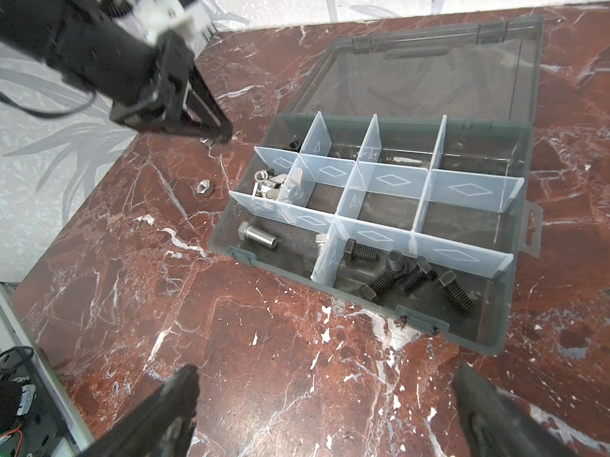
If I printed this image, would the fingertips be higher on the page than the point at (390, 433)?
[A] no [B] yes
B
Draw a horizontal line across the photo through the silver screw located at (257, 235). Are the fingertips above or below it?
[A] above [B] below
B
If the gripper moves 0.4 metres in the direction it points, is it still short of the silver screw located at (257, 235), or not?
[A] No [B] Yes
A
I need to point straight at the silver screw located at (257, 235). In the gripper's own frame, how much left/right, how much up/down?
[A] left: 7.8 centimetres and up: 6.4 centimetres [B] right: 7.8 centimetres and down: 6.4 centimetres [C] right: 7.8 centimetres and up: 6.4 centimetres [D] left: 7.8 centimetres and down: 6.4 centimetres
D
